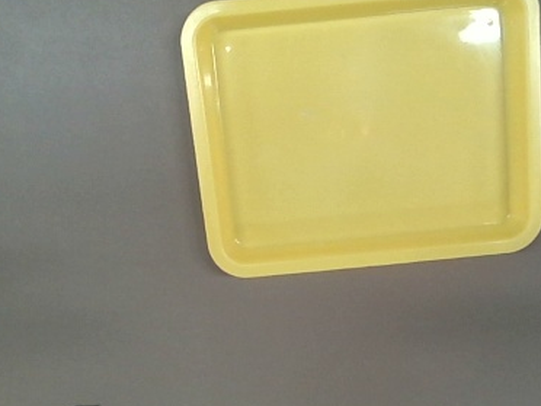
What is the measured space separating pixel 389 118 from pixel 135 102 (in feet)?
0.832

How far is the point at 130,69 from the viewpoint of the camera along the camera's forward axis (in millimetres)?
571

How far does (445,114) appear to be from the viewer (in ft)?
1.820

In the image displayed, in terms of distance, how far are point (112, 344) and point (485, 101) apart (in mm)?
467

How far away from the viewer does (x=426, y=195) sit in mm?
569

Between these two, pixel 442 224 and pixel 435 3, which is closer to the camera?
pixel 435 3

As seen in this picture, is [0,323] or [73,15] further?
[0,323]

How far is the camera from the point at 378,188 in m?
0.571

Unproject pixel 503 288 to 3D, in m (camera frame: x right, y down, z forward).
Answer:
(0.248, 0.091, 0.579)

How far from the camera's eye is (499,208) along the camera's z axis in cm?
56.6

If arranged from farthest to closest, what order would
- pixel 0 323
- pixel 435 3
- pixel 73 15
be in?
pixel 0 323, pixel 73 15, pixel 435 3

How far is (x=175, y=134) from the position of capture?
578 mm

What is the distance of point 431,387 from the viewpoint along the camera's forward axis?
1.974 ft

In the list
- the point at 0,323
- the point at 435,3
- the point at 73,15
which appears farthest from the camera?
the point at 0,323

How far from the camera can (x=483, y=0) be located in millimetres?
529

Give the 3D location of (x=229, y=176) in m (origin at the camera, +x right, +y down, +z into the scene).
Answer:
(-0.041, -0.026, 0.579)

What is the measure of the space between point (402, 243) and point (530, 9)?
253mm

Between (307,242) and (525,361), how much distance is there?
0.896 ft

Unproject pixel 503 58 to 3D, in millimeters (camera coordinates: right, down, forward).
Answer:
(230, -142, 542)

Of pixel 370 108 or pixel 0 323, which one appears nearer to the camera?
pixel 370 108

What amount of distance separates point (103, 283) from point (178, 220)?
0.349 feet

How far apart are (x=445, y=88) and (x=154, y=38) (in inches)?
11.46

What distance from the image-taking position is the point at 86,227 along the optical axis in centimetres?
60.0
